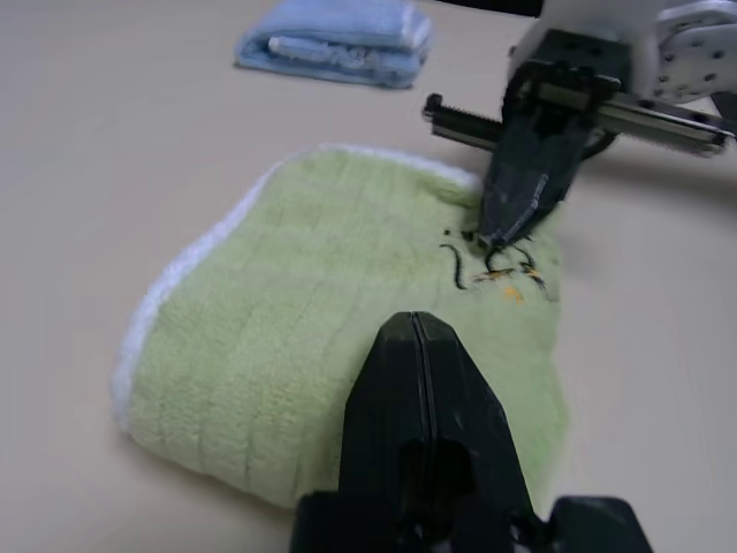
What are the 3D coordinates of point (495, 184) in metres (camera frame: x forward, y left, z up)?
(0.195, -0.054, 0.042)

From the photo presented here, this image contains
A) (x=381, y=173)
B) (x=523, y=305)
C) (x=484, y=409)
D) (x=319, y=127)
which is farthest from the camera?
(x=319, y=127)

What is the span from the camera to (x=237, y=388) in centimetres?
13.9

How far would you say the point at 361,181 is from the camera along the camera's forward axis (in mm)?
220

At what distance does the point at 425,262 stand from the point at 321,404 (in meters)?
0.08

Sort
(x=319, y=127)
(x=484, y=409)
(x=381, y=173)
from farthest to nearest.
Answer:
(x=319, y=127)
(x=381, y=173)
(x=484, y=409)

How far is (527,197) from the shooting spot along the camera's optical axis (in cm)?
18.5

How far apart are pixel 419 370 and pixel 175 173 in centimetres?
25.6

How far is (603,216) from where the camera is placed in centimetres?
29.1

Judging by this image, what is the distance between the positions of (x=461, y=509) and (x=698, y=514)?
15.8 cm

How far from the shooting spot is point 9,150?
297 millimetres

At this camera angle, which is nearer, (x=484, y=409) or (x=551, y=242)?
(x=484, y=409)

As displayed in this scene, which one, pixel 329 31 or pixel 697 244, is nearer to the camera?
pixel 697 244

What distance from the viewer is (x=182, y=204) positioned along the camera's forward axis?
0.27 meters

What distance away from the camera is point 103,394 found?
178 millimetres

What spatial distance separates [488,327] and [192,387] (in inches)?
3.73

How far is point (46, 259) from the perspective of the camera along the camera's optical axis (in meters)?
0.23

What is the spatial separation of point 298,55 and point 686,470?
410 millimetres

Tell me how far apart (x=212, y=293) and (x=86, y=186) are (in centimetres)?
17.5

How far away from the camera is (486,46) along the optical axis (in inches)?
20.29

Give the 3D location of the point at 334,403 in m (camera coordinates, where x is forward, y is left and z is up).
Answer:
(0.129, 0.010, -0.034)

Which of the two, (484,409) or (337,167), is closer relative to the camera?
(484,409)

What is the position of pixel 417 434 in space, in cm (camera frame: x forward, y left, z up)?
(7.5, -0.8, -2.5)
